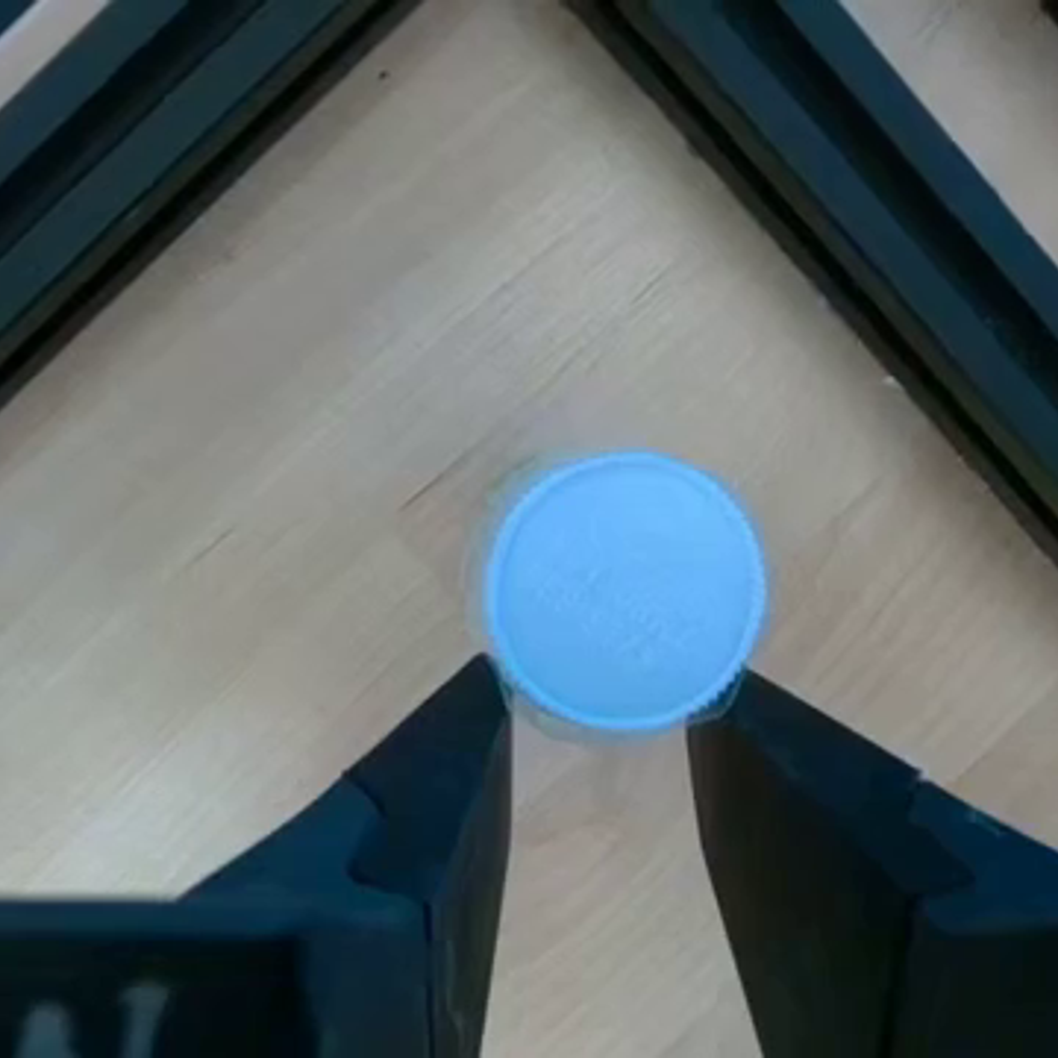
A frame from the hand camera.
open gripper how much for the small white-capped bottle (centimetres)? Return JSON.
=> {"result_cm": 2.5}
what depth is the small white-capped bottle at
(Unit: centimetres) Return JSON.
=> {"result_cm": 8.4}
